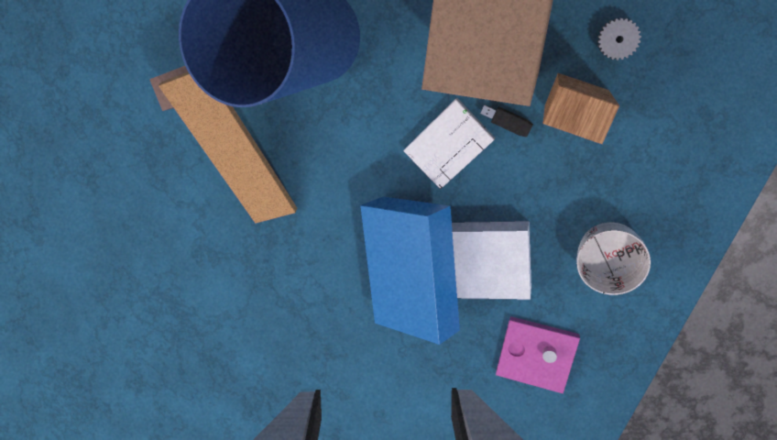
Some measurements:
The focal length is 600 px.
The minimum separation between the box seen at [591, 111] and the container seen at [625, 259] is 90 mm.
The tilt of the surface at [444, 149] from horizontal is 0°.
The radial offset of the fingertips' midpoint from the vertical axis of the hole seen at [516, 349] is 247 mm.
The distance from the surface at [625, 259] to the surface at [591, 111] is 183 mm.
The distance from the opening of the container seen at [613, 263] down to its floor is 29 mm.
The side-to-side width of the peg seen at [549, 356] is 13 mm.
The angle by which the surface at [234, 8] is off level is 90°.
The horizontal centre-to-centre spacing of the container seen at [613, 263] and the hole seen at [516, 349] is 137 mm.
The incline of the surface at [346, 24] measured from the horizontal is 89°.
